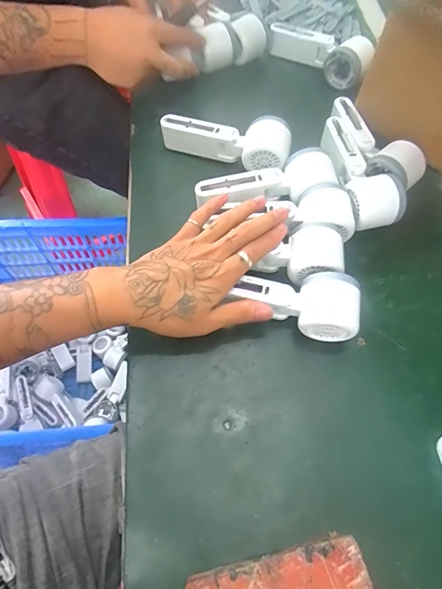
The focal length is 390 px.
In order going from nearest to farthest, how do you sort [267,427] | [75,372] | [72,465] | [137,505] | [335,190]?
[137,505]
[267,427]
[335,190]
[72,465]
[75,372]

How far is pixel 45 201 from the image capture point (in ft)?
3.33

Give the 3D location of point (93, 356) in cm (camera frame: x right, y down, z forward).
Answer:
(-36.5, 17.7, 112.2)

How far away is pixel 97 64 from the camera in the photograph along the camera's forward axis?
1.729 feet

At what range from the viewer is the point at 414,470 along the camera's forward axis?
0.35 metres

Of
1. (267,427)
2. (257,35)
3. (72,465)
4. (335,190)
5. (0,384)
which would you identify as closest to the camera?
(267,427)

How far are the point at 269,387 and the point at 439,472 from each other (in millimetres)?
166

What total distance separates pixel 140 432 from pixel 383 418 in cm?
23.0

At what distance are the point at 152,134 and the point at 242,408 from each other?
38.5 cm

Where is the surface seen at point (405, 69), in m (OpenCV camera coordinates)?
(0.214, -0.261, 0.453)

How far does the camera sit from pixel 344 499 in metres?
0.34

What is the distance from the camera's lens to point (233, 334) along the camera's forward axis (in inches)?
16.40

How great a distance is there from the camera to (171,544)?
320mm

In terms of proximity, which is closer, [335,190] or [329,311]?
[329,311]

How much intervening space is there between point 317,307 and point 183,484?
0.20 metres

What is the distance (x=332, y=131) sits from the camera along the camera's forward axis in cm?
50.6

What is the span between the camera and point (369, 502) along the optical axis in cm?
34.0

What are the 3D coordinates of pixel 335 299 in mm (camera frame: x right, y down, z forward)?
(108, 4, 370)

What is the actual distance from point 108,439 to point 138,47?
1.731ft

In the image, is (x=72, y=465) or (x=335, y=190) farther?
(x=72, y=465)

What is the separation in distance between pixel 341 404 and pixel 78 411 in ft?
2.57

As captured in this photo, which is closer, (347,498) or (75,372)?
(347,498)

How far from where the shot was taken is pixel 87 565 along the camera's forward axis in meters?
0.45
